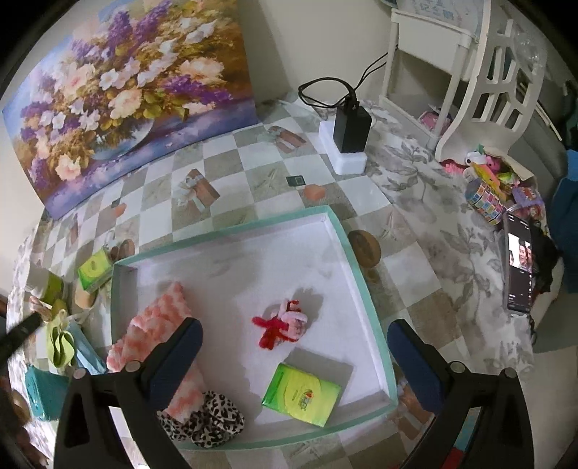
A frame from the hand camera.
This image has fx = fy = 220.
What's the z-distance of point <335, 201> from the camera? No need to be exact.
approximately 296 millimeters
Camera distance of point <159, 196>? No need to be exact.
approximately 313 millimeters
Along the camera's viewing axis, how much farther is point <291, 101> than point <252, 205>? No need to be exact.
approximately 125 millimeters
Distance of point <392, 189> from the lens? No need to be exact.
approximately 306 millimeters
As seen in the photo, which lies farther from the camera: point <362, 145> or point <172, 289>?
point <362, 145>
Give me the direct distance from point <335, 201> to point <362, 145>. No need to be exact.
approximately 98 millimeters
